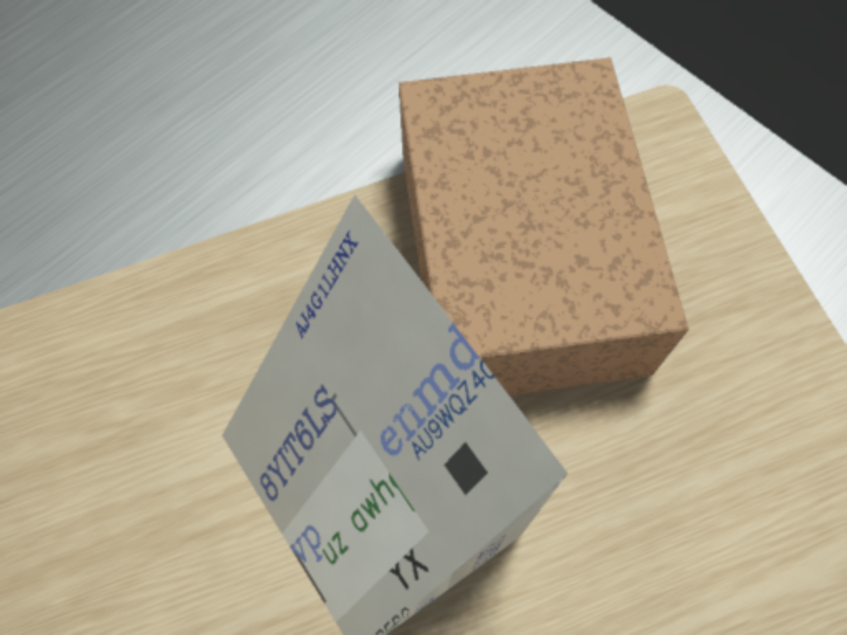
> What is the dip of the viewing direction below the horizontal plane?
67°
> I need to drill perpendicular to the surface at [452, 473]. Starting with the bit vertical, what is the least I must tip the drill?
57°
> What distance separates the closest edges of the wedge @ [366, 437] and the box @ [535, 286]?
0.2 inches
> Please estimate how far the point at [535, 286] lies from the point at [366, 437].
3.4 inches
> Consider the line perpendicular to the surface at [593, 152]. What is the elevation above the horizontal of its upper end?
90°
